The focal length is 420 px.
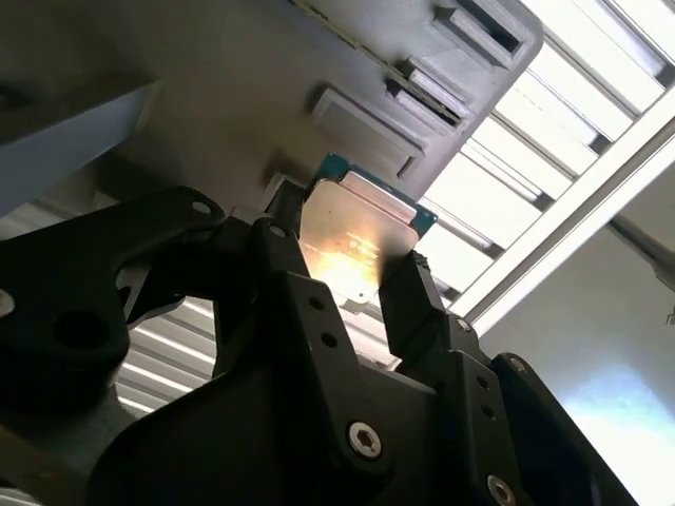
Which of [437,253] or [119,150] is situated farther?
[437,253]

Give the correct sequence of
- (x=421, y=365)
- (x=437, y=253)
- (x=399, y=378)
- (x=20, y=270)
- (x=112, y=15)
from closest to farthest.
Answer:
(x=20, y=270), (x=399, y=378), (x=421, y=365), (x=112, y=15), (x=437, y=253)

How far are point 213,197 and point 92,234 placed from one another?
152mm

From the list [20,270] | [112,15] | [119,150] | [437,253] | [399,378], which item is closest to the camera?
[20,270]

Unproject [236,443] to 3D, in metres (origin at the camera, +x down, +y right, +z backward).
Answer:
(0.029, -0.015, -0.062)

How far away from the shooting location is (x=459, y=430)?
0.08m

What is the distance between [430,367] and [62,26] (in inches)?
8.34

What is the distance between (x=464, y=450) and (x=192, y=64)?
194 mm

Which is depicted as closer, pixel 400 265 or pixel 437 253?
pixel 400 265

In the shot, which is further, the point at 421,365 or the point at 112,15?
the point at 112,15

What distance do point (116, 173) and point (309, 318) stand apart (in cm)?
18.8

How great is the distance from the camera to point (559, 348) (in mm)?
450

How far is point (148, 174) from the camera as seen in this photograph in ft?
0.73

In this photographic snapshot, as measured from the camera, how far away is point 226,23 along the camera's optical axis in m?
0.18

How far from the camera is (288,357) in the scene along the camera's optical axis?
0.08 m

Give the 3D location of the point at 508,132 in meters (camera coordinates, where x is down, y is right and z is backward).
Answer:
(-0.063, 0.091, -0.219)

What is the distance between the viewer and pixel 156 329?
28.8 cm

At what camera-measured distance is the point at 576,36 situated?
19.5 centimetres

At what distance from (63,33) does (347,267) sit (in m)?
0.17

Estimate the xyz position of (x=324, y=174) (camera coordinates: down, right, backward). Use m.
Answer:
(-0.025, -0.004, -0.134)

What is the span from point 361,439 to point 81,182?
22.5 centimetres

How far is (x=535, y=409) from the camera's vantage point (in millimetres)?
99

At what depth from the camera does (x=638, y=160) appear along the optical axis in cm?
22.6
